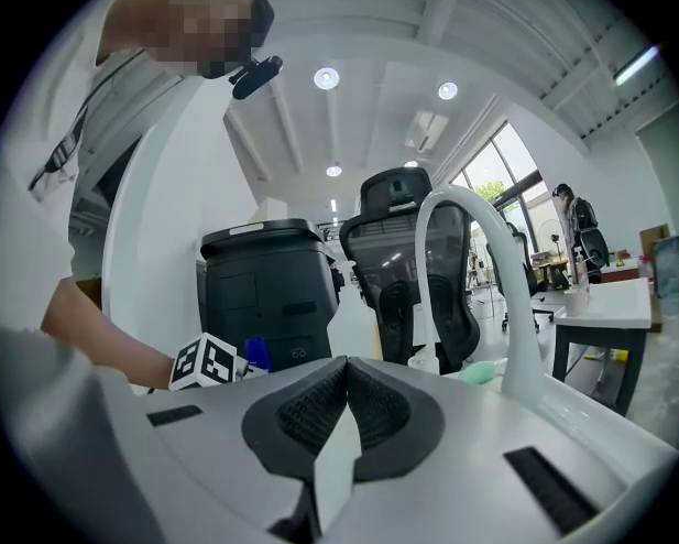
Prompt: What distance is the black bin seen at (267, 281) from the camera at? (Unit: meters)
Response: 0.584

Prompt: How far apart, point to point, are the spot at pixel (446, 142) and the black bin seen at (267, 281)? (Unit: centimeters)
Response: 674.3

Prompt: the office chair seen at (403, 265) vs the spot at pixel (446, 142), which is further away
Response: spot at pixel (446, 142)

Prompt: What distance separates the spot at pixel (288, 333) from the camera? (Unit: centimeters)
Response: 56.2

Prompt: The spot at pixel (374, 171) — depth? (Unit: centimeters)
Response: 612.9

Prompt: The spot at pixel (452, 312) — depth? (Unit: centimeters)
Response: 59.4

